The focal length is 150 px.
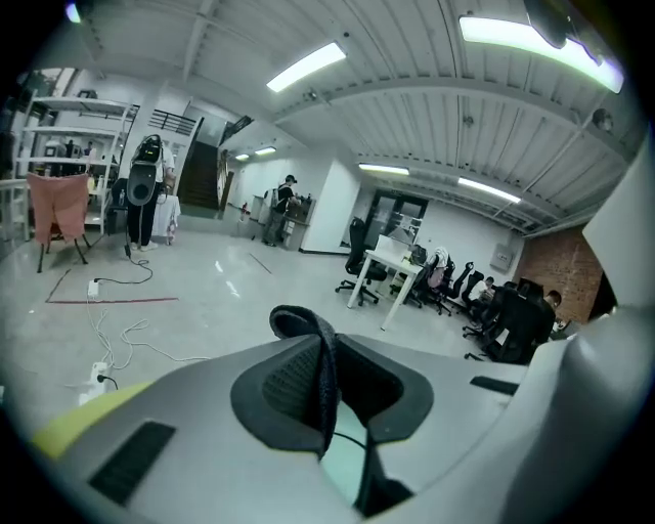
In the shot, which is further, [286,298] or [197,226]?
[197,226]

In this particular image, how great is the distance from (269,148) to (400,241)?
4.594 metres

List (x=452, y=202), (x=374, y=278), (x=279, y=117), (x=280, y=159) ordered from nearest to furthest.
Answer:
(x=374, y=278), (x=279, y=117), (x=452, y=202), (x=280, y=159)

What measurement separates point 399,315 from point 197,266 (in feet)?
9.258

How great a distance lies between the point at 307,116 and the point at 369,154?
178.9cm

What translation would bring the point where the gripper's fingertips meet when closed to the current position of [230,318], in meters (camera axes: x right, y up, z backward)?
(-0.769, -0.423, -0.982)

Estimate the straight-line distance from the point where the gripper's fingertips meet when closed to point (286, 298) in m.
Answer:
1.680

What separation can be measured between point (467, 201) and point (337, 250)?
400.6 cm

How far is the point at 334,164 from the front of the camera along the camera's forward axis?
3.371m

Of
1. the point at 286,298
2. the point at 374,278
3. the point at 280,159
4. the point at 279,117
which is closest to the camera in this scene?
the point at 286,298

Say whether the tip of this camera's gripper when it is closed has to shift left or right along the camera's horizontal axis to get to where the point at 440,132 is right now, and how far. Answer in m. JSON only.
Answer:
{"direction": "right", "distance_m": 1.827}

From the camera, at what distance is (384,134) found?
2.447m

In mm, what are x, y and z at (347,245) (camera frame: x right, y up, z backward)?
(736, 494, -5279)

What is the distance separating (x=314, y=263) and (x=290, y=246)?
0.790 metres

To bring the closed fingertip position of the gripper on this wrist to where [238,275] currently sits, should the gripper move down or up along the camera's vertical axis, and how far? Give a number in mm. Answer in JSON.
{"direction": "down", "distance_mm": 147}

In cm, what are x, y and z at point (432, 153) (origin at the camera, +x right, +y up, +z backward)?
(208.6, 209.3, -235.0)

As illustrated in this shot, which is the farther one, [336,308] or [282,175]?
[282,175]

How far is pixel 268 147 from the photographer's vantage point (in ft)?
12.915

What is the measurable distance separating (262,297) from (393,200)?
5.181 m

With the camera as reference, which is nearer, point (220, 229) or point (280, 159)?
point (220, 229)

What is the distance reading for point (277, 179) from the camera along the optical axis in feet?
14.228

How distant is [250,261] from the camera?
2.256 m

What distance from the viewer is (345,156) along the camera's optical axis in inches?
138.42

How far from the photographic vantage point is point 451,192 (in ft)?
10.053

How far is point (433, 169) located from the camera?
265.4 centimetres

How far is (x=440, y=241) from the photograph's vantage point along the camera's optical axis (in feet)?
13.127

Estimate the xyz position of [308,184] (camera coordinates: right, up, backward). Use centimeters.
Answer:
(-43.5, 187.6, -367.0)
